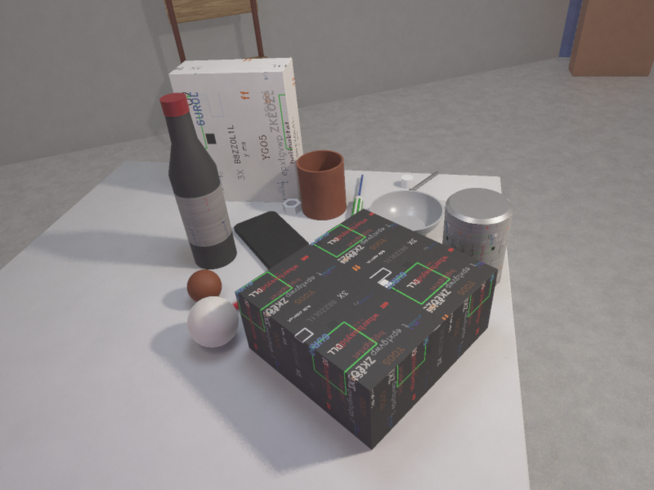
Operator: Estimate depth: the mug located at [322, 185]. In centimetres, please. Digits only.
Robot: 71.0
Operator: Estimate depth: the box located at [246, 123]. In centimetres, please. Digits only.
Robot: 72.1
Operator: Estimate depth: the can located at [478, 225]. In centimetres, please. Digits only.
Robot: 53.1
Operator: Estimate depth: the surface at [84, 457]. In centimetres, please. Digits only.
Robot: 46.1
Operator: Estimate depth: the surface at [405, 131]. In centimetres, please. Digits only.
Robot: 271.2
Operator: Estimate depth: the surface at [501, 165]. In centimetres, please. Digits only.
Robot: 232.9
